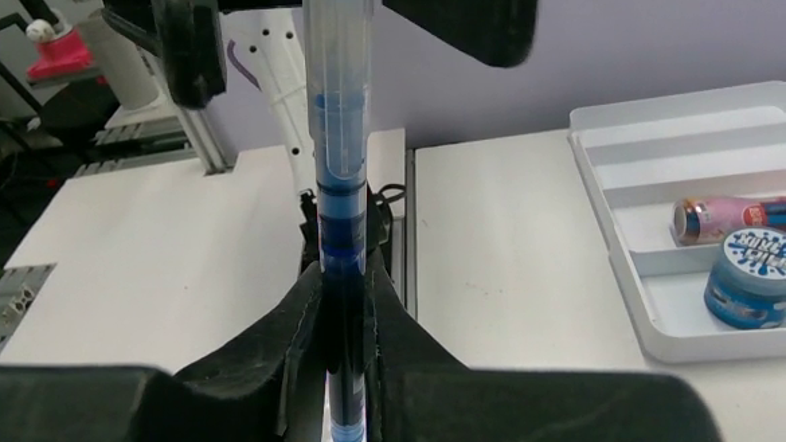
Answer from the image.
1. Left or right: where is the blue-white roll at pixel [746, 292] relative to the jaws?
Right
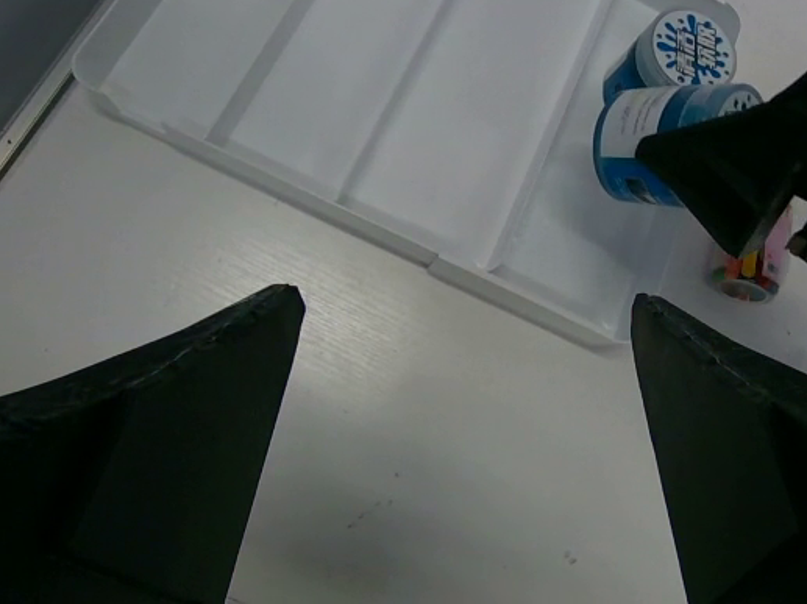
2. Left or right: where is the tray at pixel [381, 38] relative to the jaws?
Left
